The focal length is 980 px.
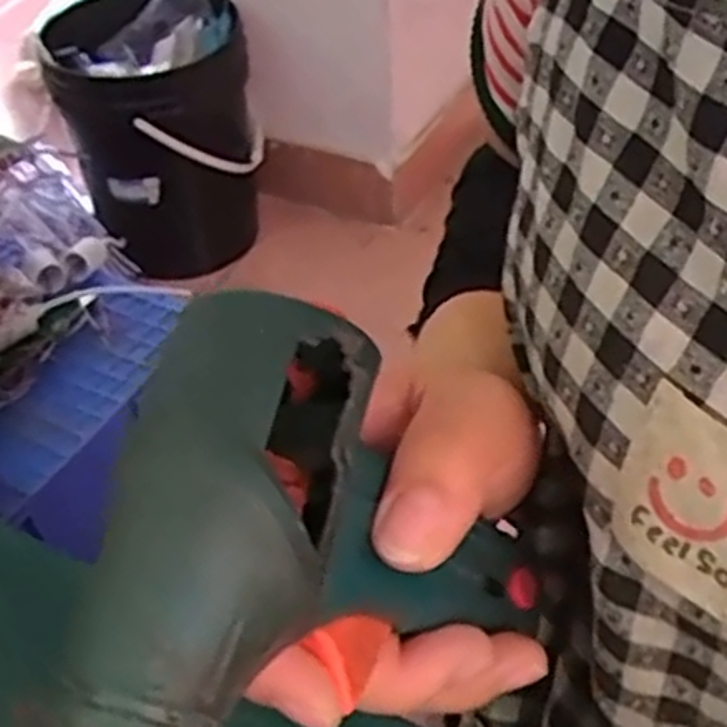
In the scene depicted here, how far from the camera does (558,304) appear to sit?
9.05 inches

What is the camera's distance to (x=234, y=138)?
1.631 meters

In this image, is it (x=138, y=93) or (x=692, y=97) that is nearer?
(x=692, y=97)

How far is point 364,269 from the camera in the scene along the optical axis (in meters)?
1.829

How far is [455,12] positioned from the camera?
1.673 metres

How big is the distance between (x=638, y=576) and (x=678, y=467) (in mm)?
39

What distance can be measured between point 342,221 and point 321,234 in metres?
0.053

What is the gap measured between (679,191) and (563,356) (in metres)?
0.045

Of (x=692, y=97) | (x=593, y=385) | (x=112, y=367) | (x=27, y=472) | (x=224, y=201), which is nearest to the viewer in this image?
(x=692, y=97)

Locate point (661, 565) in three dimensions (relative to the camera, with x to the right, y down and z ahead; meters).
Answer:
(0.062, 0.042, 0.206)

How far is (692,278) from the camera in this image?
20.0 centimetres

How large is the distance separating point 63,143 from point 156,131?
29.7 centimetres

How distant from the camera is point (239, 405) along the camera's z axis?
180 millimetres

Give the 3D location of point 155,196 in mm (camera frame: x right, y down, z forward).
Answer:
(-337, -270, 1578)

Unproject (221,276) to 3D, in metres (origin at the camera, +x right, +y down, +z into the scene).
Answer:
(-0.257, -0.158, 1.776)

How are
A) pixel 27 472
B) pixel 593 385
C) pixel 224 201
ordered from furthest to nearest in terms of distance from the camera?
1. pixel 224 201
2. pixel 27 472
3. pixel 593 385

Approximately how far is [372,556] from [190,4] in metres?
1.566

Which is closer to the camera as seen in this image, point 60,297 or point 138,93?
point 60,297

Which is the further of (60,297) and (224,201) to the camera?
(224,201)

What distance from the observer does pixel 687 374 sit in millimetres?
198

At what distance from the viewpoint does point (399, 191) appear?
1.861m

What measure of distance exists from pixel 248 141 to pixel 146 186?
7.94 inches

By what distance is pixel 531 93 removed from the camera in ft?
0.838
